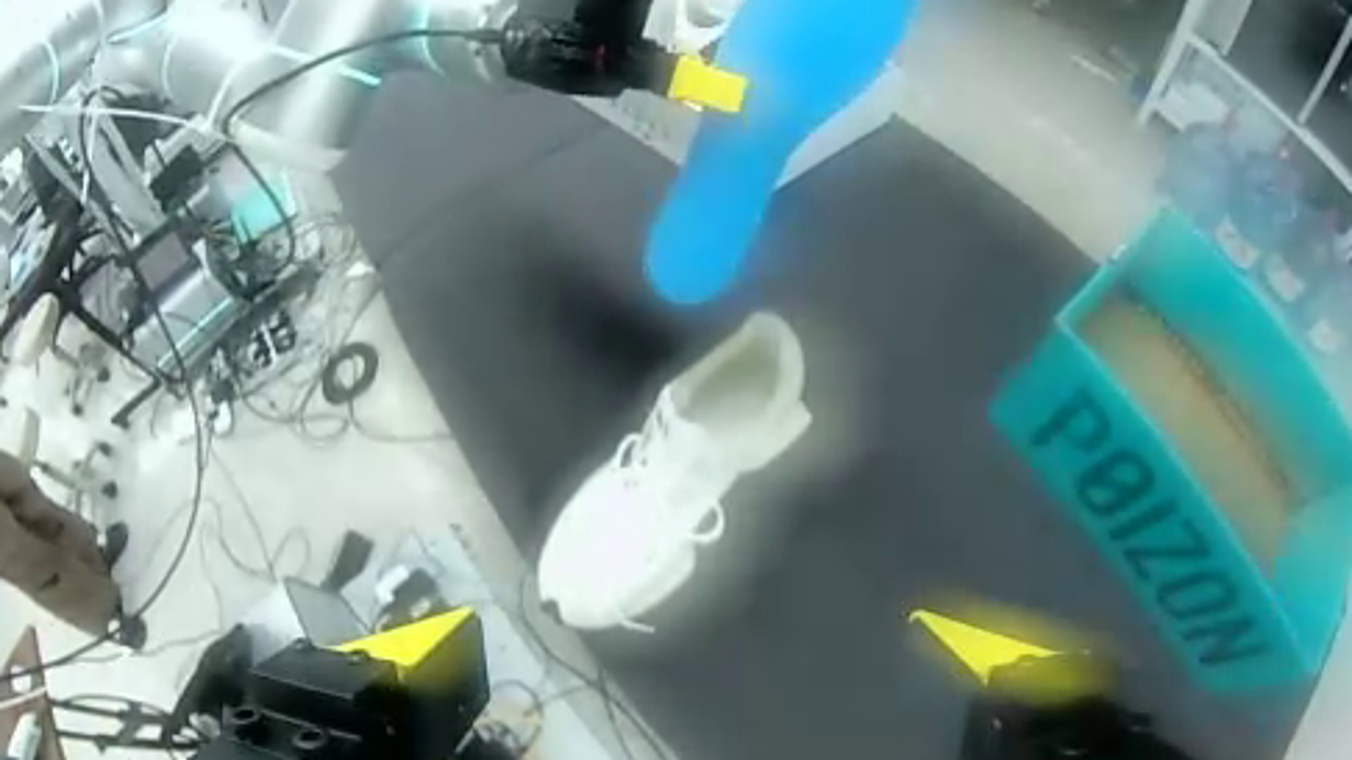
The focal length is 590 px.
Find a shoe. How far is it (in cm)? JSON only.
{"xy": [669, 469], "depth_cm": 40.2}
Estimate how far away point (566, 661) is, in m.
1.094
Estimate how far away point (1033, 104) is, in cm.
205.5
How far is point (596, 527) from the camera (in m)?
0.429
